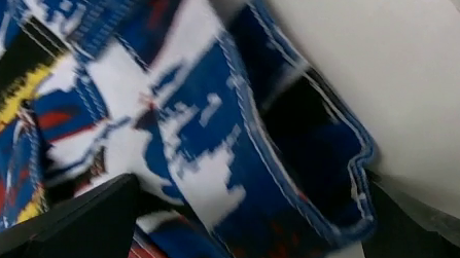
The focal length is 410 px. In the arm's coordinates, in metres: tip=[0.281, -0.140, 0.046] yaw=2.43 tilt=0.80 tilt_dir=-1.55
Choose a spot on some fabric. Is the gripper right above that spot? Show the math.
Fabric: at (133, 56)
Where the gripper would land: (246, 180)
Error right in the image ≈ -0.037 m
Error up in the image ≈ 0.045 m
Image right, in the arm's axes = (cos(yaw), sin(yaw)) = (cos(2.43), sin(2.43)) = (-0.757, 0.653)
Image up, in the arm's axes = (-sin(yaw), cos(yaw)) = (-0.653, -0.757)
Move = error right · image right + error up · image up = -0.037 · (-0.757, 0.653) + 0.045 · (-0.653, -0.757) = (-0.001, -0.058) m
New position = tip + move = (0.281, -0.140) + (-0.001, -0.058) = (0.280, -0.198) m
Length of the move = √((-0.001)² + (-0.058)²) = 0.058 m
Lined up (within 0.02 m)? 0.058 ≥ 0.02, so no
